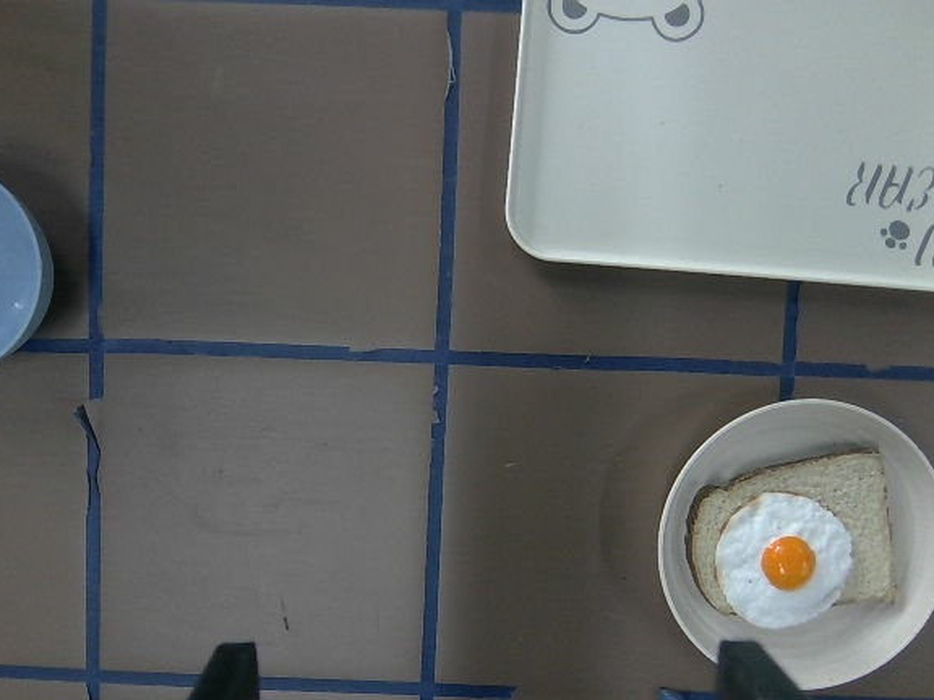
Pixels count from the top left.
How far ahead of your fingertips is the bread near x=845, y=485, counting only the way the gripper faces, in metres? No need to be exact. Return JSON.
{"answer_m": 0.34}
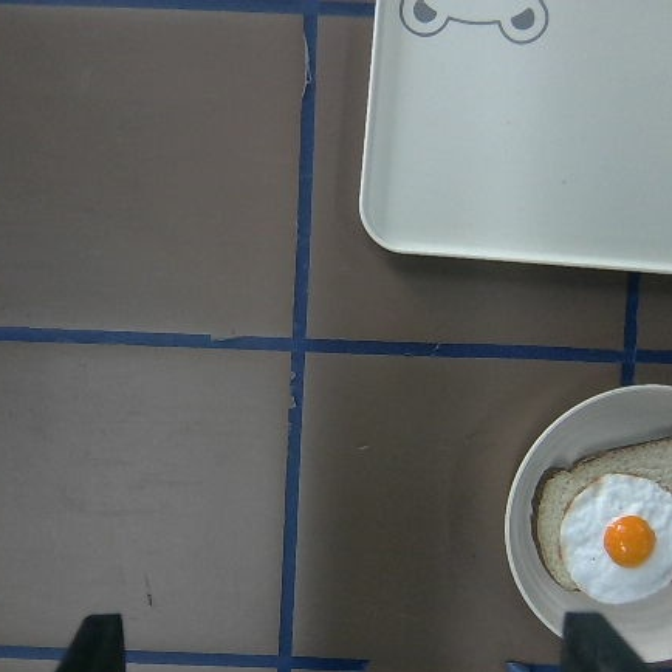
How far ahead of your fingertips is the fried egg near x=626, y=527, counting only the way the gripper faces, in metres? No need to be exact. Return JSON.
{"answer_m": 0.33}
